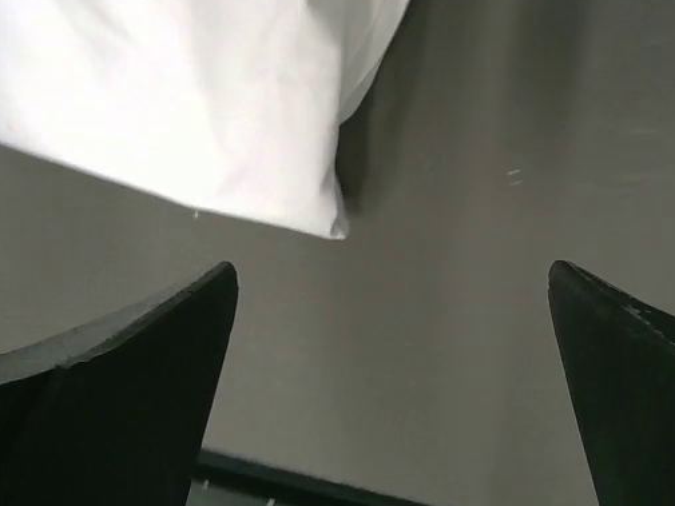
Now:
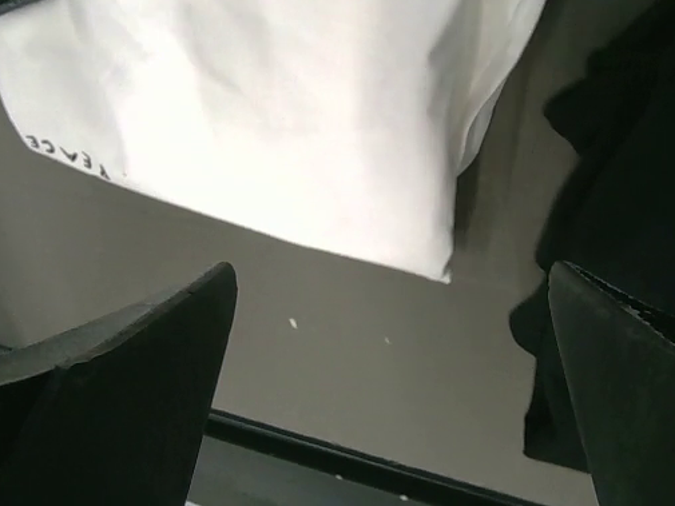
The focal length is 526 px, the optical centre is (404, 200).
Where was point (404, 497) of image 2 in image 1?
[267, 505]
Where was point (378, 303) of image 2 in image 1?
hidden
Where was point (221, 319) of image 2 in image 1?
on the gripper
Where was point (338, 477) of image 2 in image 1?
[201, 488]
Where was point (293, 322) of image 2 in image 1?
hidden
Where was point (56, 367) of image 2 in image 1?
on the gripper
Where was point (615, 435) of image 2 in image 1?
on the gripper
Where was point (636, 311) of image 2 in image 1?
on the gripper
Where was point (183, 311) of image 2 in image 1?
on the gripper
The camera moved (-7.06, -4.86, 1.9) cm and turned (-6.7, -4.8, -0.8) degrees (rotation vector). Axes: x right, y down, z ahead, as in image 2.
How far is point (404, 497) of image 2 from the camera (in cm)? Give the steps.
Match in image 1: (267, 505)
Lens distortion: small
With the camera's turn undone = (267, 505) rotated by (6.7, 4.8, 0.8) degrees = (316, 422)
Shift in x = 316 - 404 = -88 px
Pixels from centre = 316 - 404 = -88 px
Depth = (focal length * move right - pixels from centre * move ahead) / shift = (526 * (-7.06) - (-88) * 1.9) / (-88) = (-3713.56 - (-167.2)) / (-88) = -3546.36 / (-88) = 40.3 cm
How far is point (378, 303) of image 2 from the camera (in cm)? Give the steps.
Match in image 1: hidden, so can't triangulate
Depth by eye ≈ 29.8 cm
